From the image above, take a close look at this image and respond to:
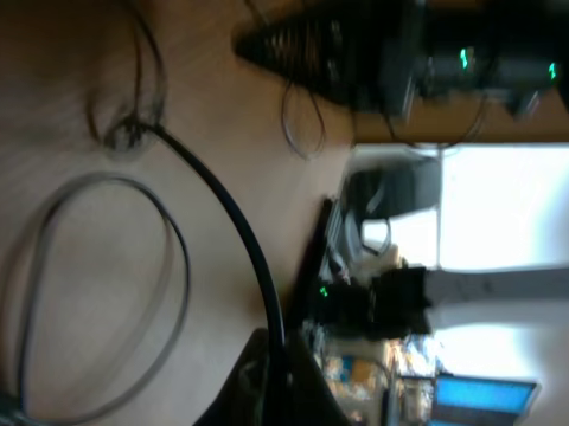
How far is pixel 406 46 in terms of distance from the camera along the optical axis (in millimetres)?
206

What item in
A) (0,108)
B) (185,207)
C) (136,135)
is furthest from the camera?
(185,207)

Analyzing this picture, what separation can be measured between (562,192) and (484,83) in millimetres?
3045

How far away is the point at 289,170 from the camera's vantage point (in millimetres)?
482

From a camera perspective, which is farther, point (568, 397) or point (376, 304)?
point (568, 397)

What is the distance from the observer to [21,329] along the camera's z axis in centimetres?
16.6

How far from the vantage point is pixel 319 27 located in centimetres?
22.3

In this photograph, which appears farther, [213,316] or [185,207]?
[213,316]

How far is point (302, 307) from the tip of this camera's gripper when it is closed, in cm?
40.4

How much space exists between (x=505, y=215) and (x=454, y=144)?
2.317m

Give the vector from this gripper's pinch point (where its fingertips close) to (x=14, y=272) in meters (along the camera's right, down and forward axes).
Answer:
(-0.114, -0.008, 0.068)

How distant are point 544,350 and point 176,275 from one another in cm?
351.2

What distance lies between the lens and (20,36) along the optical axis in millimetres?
163

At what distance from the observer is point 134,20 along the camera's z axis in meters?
0.226

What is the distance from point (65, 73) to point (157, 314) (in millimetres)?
150

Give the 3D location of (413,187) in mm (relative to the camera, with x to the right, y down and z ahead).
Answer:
(885, -175, 2641)

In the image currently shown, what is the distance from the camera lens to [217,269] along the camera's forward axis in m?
0.321

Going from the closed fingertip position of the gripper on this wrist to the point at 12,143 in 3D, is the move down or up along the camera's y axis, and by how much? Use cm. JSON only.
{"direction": "up", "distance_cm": 6.3}

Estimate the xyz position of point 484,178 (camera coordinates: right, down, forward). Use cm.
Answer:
(143.6, -25.1, 274.4)

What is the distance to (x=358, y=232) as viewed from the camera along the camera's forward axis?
2705 millimetres

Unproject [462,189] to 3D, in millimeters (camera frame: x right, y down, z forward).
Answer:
(1312, -169, 2812)

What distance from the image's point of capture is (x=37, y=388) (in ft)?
0.566

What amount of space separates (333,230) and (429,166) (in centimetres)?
219.8

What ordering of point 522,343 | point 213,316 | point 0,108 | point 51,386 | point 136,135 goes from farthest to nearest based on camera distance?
point 522,343, point 213,316, point 136,135, point 51,386, point 0,108

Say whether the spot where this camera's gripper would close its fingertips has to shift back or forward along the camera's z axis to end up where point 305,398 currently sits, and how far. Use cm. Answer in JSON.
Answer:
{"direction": "back", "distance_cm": 3.3}

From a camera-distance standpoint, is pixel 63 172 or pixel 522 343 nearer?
pixel 63 172

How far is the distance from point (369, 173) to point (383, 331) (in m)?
2.211
